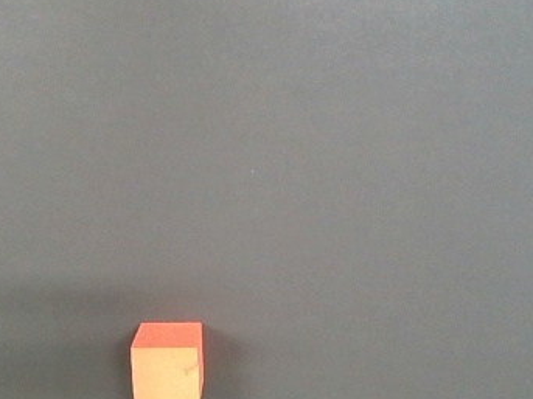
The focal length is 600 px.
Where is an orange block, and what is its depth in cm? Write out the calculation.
Location: (165, 353)
Endpoints: (131, 366), (202, 366)
Size in the image = 202 - 131 = 71 px
Real size: about 6.4 cm
Depth = focal length * real size / size in the image = 600 * 6.4 / 71 = 54.1 cm
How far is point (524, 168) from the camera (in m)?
0.533
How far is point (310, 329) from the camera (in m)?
0.579
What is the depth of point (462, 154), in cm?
53.4
